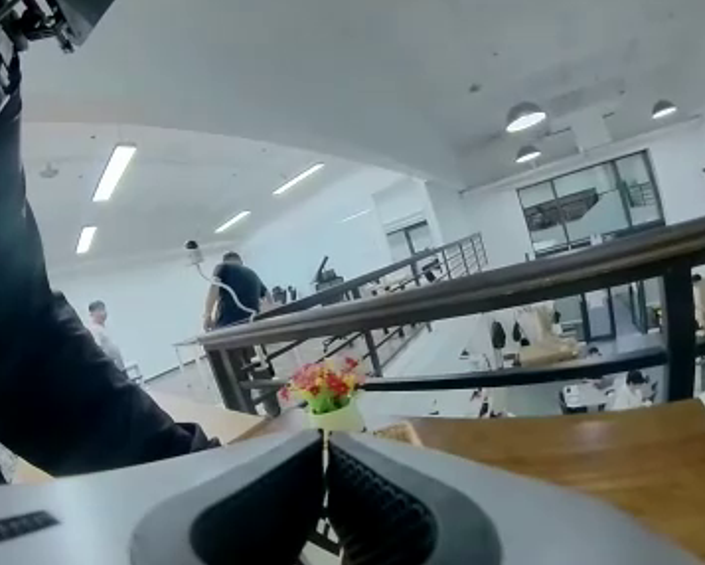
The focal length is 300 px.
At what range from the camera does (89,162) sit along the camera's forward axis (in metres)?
3.16

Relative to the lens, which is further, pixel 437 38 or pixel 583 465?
pixel 437 38

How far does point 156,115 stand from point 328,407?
1.65m

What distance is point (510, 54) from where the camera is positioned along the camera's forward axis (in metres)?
3.17

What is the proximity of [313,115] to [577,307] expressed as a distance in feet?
26.29

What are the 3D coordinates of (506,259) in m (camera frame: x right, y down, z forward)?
(3.922, -0.583, 7.195)

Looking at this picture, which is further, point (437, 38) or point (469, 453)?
point (437, 38)

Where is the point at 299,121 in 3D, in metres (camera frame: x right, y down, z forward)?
(-0.404, -1.270, 2.158)

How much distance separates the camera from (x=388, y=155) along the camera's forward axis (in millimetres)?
3406

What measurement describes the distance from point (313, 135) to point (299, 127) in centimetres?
16.6

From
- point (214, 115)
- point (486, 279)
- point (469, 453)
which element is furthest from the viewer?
point (214, 115)

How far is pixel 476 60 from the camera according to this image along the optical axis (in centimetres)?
319.2

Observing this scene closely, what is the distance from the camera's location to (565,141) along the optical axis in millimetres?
5402

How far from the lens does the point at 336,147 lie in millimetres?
2643

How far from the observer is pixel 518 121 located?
3179 mm

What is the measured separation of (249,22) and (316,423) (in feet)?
8.22

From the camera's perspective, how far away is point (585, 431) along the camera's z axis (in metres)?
0.41

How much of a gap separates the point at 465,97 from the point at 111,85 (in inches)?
177.02

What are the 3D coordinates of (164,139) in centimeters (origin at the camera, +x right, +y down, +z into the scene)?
(-268.5, -210.6, 360.9)

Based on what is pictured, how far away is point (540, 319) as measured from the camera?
7261mm

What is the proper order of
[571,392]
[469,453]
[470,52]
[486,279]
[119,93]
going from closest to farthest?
1. [469,453]
2. [486,279]
3. [119,93]
4. [470,52]
5. [571,392]

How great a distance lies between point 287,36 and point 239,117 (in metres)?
0.99

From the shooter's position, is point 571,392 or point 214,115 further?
point 571,392
